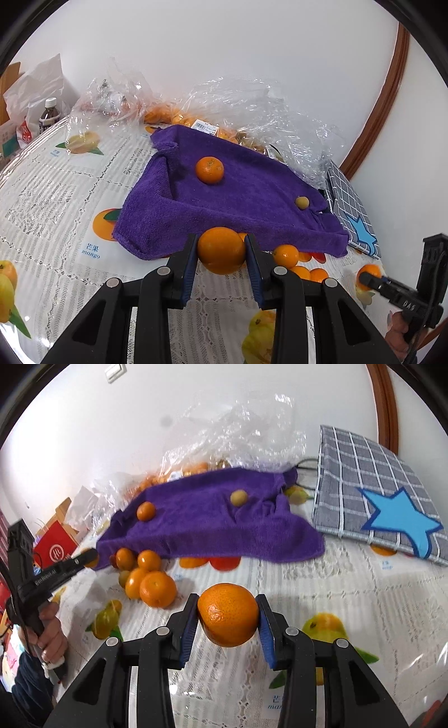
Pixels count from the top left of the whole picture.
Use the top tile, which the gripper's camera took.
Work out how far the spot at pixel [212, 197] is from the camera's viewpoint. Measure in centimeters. 22.8 centimeters
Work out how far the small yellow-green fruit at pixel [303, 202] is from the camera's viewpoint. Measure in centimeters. 30.6 centimeters
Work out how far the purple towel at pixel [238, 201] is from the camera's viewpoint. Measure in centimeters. 24.9 centimeters
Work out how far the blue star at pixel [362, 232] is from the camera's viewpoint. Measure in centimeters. 35.4 centimeters
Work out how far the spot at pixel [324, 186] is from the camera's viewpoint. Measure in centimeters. 36.4 centimeters
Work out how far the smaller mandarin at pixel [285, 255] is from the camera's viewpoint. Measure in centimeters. 17.5 centimeters
